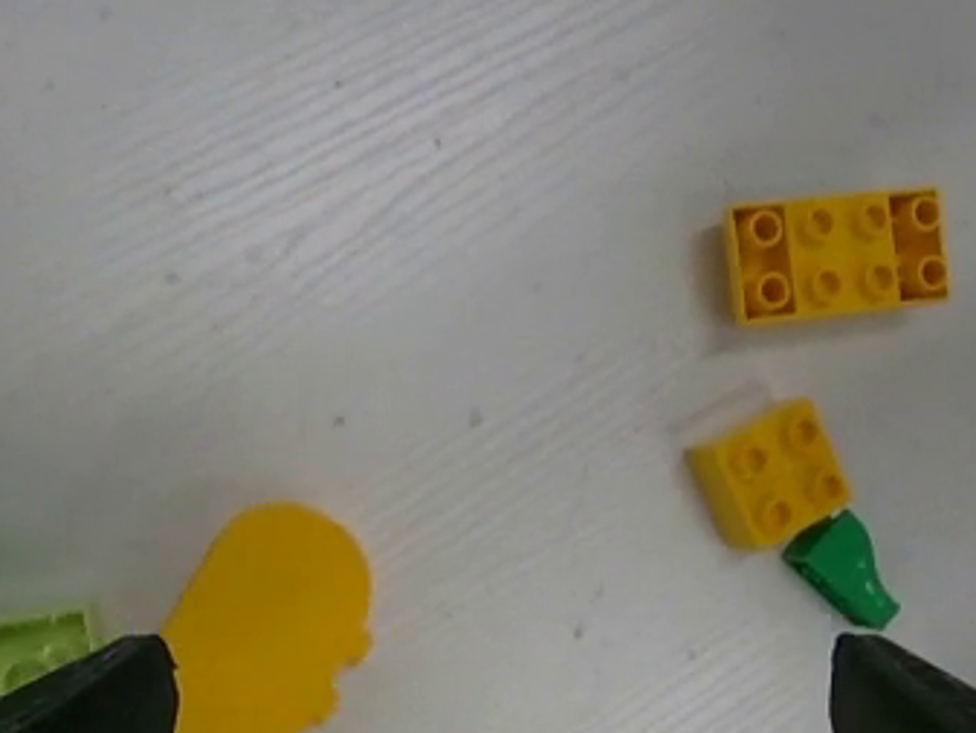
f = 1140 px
1. Suppose the image is a map with north at the top. Is the small orange brick at (x=771, y=470) north of the orange flat brick at (x=838, y=256)?
no
2. If the camera swivels sideways, in which direction, right or left, is the orange flat brick at (x=838, y=256) lost before it is ever centred?
left
3. Say the orange flat brick at (x=838, y=256) is blown rightward. Does it drift toward the edge or the middle of the image?
the edge
